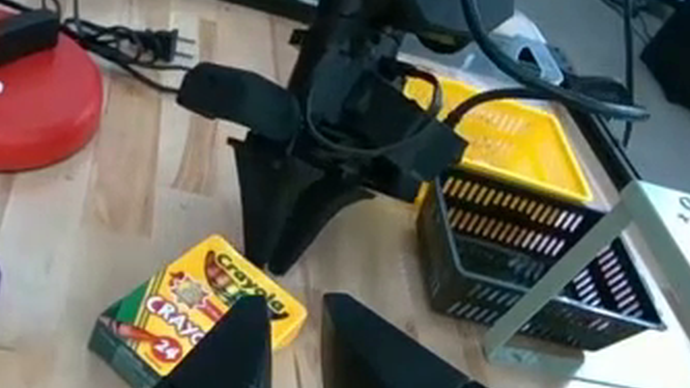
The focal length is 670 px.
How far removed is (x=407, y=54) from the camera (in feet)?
2.412

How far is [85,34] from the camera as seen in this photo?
502mm

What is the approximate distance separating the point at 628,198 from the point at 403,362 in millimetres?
321

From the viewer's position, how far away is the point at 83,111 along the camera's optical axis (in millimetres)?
429

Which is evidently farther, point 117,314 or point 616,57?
point 616,57

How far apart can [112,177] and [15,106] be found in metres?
0.075

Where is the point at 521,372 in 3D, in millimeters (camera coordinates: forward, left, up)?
(460, -113, -117)

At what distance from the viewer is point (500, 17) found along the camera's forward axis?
1.164 ft

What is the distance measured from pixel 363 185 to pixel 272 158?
2.45 inches

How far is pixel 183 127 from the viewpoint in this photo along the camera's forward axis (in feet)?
1.621

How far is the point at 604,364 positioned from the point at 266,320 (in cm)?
46.2

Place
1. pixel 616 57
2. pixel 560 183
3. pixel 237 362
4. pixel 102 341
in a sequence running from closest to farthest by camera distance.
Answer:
pixel 237 362, pixel 102 341, pixel 560 183, pixel 616 57

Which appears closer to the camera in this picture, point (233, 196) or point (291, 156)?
point (291, 156)

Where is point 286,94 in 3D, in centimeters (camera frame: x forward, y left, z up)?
(38.1, 3.4, 5.6)

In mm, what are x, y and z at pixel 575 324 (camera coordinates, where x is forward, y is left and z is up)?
(459, -146, -85)

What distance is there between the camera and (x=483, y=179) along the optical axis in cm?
51.2

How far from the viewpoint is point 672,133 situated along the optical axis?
3.116m

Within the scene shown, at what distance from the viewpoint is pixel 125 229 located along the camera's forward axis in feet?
1.318

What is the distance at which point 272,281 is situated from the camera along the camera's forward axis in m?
0.384

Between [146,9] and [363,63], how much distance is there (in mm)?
284

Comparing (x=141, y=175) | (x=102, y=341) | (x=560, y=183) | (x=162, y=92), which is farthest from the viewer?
(x=560, y=183)

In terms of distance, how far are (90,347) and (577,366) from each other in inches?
12.99

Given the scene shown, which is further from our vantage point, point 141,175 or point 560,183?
point 560,183
